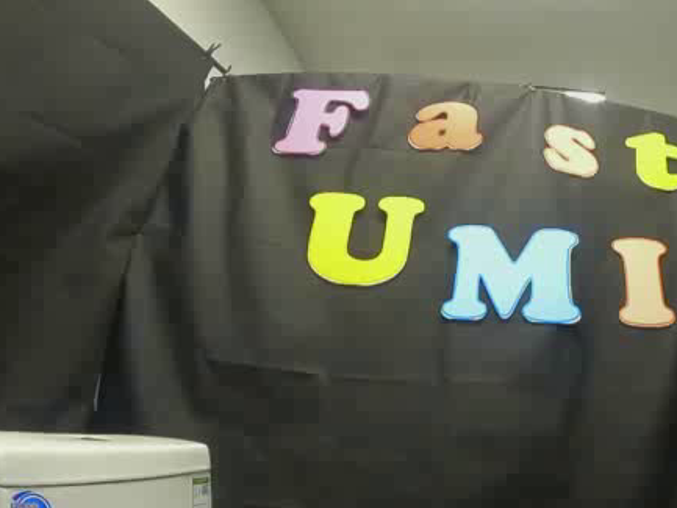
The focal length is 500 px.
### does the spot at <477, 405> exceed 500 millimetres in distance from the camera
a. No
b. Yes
b

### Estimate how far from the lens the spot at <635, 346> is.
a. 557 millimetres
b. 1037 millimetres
b

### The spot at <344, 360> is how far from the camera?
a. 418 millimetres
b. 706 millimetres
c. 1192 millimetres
c

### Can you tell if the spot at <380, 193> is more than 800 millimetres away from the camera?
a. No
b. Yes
b

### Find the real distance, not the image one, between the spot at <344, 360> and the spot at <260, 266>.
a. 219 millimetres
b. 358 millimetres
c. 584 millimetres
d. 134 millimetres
b

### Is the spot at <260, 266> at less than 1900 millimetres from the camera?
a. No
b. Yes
b

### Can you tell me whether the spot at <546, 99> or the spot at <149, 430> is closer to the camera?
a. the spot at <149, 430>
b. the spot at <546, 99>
a

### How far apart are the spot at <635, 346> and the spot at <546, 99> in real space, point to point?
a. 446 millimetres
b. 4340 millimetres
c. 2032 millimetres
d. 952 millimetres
d

